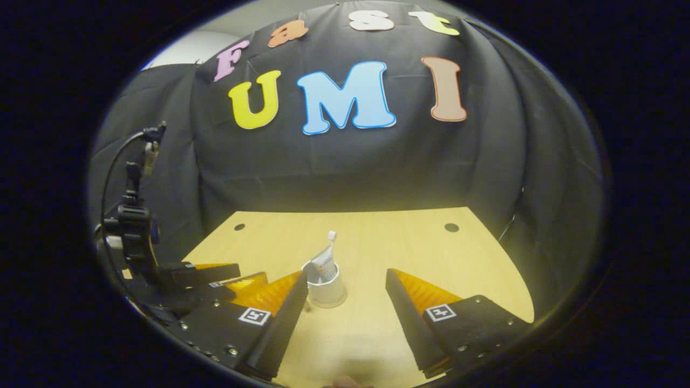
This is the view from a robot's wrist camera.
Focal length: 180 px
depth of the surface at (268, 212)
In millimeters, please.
783mm
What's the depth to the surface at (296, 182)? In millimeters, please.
739mm
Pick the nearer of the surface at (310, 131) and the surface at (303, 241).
The surface at (303, 241)
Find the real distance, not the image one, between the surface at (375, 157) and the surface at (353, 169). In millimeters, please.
100mm
